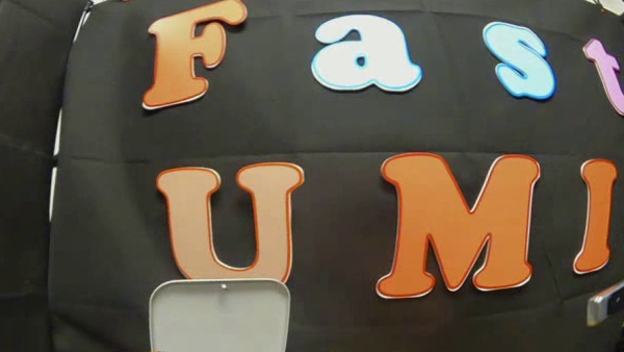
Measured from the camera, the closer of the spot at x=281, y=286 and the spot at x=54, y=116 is the spot at x=281, y=286.
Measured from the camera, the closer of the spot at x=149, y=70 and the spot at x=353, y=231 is the spot at x=353, y=231.
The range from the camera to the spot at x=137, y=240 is 0.701 m.
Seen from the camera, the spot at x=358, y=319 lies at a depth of 0.640 m.
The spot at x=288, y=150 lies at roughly 0.700 m from the camera.
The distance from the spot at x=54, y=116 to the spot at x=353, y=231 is 0.849 m.
